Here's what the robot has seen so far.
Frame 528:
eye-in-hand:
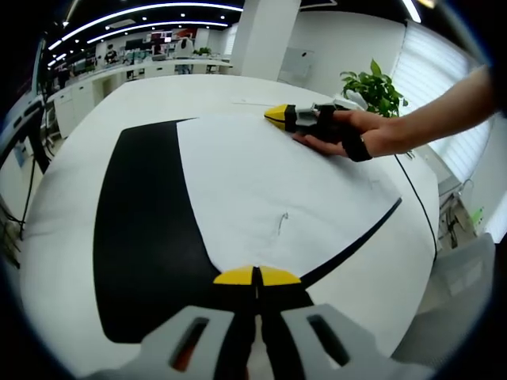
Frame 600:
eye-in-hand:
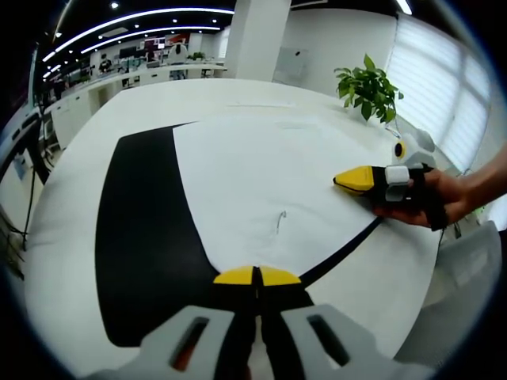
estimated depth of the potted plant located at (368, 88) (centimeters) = 56.3
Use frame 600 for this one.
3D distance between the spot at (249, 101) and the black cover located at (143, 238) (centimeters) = 47.1
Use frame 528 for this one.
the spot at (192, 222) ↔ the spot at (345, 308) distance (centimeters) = 16.4
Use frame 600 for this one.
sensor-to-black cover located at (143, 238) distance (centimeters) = 12.1
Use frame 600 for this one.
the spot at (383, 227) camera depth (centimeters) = 18.1
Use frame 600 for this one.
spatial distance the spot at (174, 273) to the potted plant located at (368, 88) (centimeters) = 95.5
